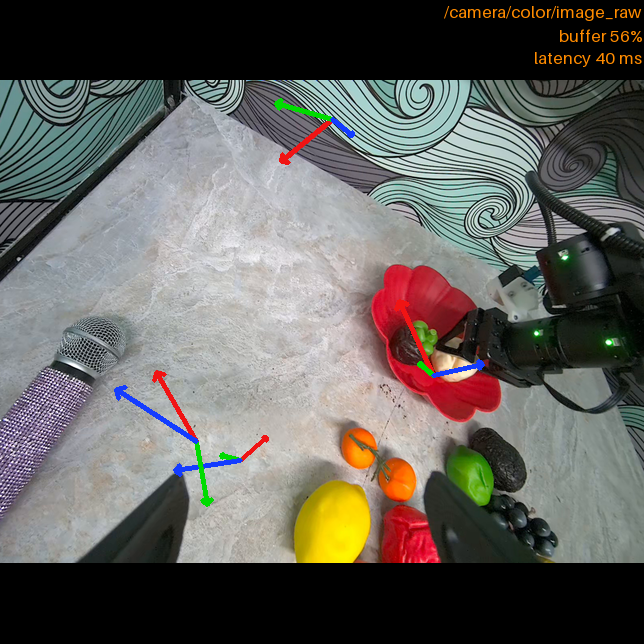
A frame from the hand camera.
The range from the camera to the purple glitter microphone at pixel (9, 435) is 18.8 cm.
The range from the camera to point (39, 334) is 25.4 cm.
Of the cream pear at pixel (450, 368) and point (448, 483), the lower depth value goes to point (448, 483).
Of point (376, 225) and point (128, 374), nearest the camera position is point (128, 374).
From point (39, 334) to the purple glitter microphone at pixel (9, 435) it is 10.6 cm.
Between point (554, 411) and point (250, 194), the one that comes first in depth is point (250, 194).
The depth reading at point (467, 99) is 51.1 cm.
